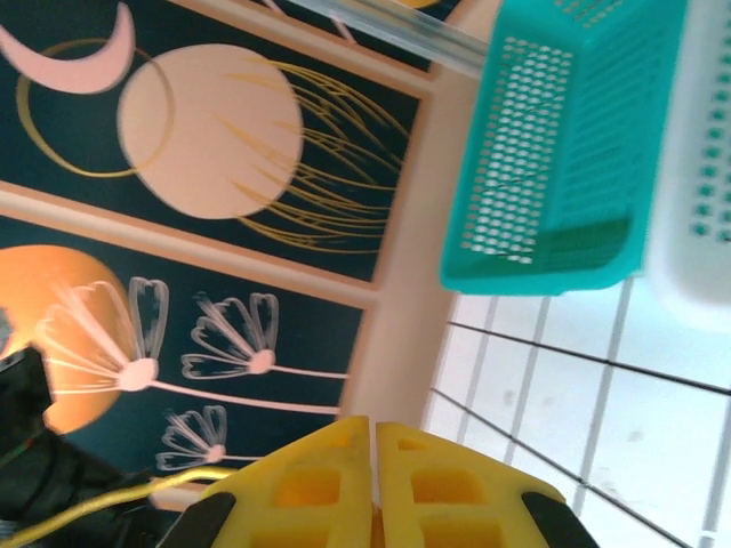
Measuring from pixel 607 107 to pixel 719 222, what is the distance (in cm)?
26.2

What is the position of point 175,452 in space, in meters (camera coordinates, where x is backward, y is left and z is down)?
(-0.646, 0.274, 0.251)

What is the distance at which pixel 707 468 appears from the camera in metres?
0.280

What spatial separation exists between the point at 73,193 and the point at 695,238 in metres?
0.684

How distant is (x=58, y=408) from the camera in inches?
23.89

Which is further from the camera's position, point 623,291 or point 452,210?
point 452,210

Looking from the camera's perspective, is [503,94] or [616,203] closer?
[616,203]

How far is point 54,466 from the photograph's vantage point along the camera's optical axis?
22.9 centimetres

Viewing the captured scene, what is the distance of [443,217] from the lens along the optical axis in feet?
2.424

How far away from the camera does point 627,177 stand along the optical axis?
0.400 meters

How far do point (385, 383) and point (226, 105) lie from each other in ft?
1.586

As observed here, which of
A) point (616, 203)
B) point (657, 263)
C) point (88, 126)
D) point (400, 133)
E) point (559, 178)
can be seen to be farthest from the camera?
point (400, 133)

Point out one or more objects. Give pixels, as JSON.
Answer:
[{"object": "pale yellow cable", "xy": [115, 497]}]

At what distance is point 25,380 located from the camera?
208mm

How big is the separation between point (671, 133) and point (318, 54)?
56.7cm

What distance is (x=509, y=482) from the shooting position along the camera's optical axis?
65 mm

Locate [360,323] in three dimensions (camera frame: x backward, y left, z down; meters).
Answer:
(-0.710, 0.008, 0.070)

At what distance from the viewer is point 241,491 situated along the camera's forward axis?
2.54 inches
